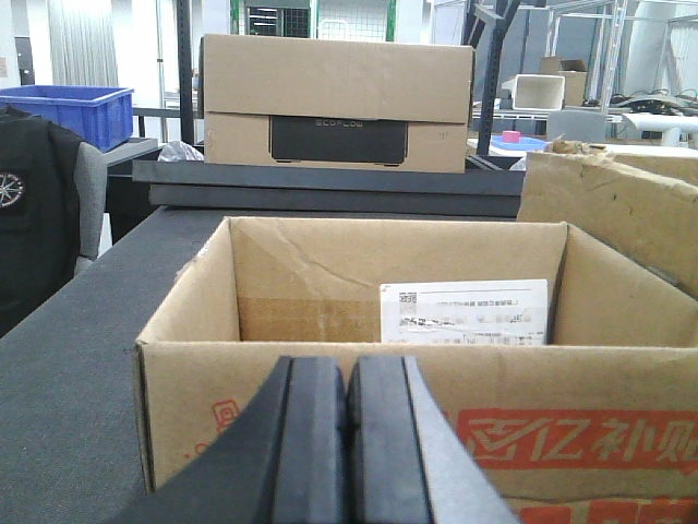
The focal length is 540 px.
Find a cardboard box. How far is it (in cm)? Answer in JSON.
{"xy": [289, 100], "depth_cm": 98.9}
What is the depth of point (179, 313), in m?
0.244
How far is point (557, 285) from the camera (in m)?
0.358
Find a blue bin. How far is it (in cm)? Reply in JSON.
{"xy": [98, 114], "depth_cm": 145.5}
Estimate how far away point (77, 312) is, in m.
0.554
